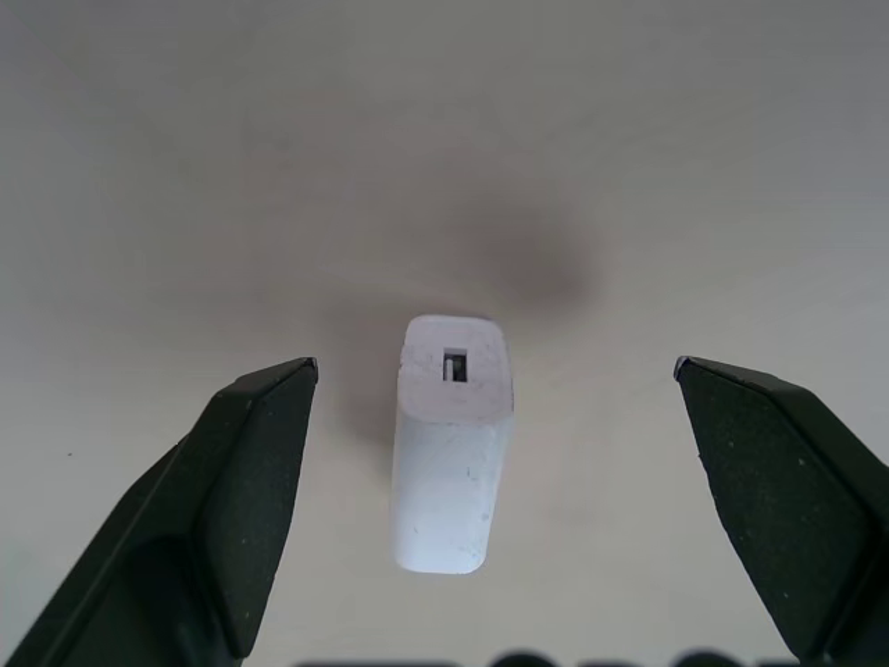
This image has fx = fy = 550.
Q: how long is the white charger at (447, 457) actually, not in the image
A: 5.0 cm
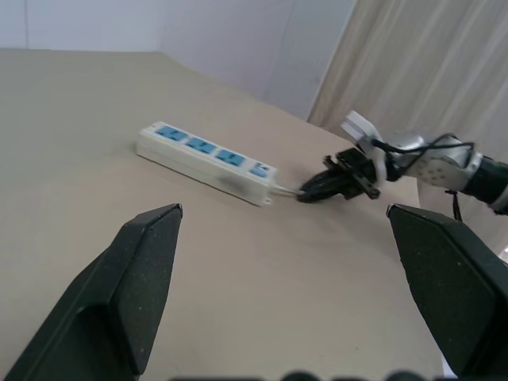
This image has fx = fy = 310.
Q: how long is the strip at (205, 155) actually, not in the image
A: 17.9 cm
